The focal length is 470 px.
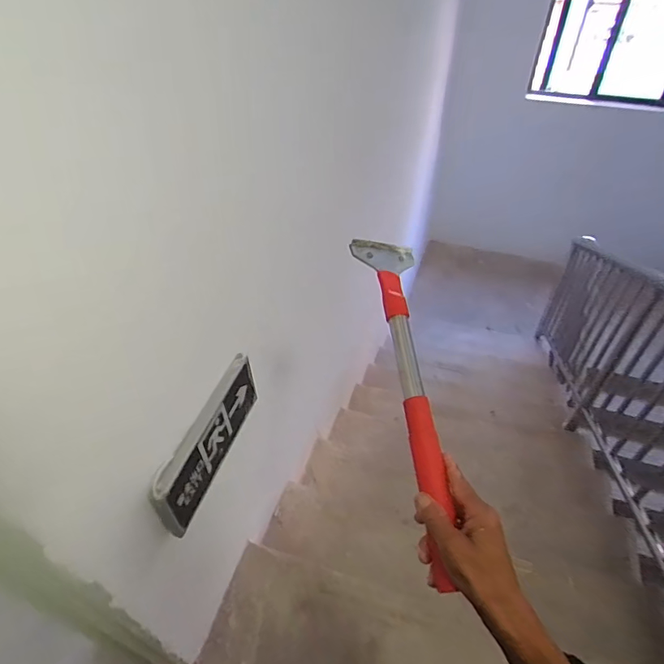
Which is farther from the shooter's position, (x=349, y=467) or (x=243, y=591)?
(x=349, y=467)

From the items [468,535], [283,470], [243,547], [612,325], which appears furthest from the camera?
[612,325]

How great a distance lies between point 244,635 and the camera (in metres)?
1.096

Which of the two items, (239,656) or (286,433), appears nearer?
(239,656)

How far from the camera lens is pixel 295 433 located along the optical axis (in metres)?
1.608

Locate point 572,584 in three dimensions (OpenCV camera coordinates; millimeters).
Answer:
(642, 674, 1243)

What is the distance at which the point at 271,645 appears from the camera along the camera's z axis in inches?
42.64

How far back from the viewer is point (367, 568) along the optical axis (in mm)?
1195

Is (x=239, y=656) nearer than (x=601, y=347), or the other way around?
(x=239, y=656)

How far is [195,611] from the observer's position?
1.121 metres

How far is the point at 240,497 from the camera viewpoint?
4.296 ft

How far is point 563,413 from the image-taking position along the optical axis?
2373mm

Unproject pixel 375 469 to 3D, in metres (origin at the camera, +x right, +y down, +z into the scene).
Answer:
(0.177, 0.562, 1.906)

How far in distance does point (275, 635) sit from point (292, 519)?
340mm

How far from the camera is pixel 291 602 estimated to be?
1.139 metres

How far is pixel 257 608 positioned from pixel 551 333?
2.209 metres

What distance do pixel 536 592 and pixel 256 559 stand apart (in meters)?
0.772

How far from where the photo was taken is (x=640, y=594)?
4.044 feet

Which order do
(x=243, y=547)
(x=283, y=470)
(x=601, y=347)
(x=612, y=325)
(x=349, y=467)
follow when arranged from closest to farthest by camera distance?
(x=243, y=547), (x=283, y=470), (x=349, y=467), (x=612, y=325), (x=601, y=347)

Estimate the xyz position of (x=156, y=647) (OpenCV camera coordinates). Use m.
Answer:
(-0.336, 0.604, 0.893)

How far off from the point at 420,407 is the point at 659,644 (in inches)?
50.13

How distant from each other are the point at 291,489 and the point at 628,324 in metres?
1.545

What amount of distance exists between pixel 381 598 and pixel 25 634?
940mm
